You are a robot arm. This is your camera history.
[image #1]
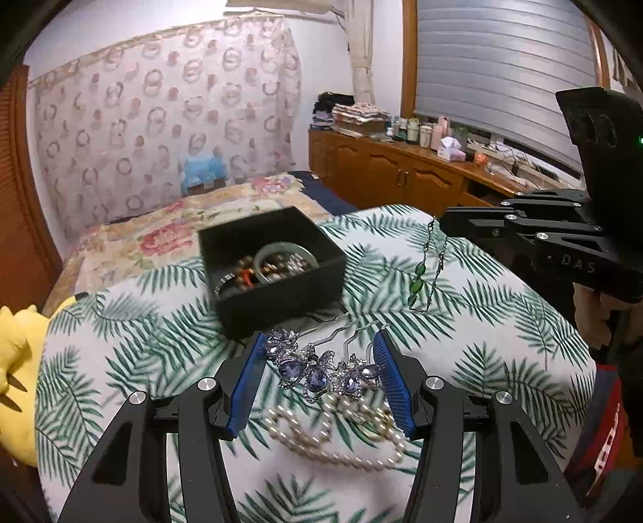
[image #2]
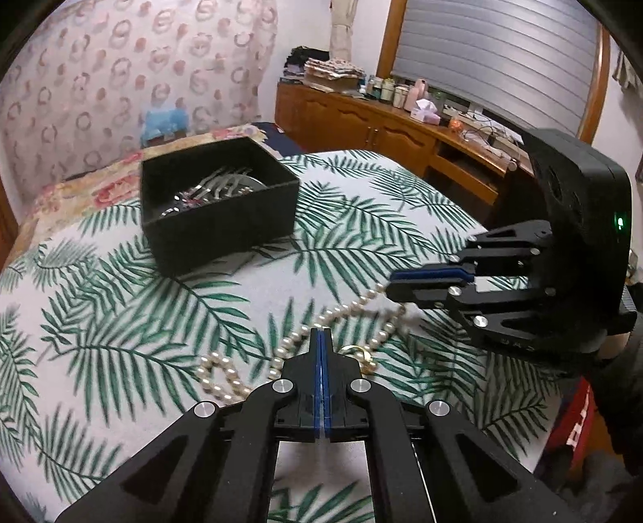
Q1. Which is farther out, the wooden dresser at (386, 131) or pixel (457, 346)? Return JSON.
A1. {"value": "wooden dresser at (386, 131)"}

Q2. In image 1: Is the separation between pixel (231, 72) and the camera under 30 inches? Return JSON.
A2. {"value": false}

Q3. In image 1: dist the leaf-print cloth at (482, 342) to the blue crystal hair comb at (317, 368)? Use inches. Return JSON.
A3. {"value_in": 8.0}

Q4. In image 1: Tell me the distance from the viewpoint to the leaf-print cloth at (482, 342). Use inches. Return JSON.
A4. {"value_in": 8.5}

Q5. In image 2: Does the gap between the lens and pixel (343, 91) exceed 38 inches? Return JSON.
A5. {"value": true}

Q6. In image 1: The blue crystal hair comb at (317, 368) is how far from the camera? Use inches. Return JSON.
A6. {"value_in": 4.5}

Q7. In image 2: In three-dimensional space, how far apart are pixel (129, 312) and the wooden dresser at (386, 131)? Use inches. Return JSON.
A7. {"value_in": 55.5}

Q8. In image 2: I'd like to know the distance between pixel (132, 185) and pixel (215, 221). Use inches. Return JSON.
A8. {"value_in": 37.4}

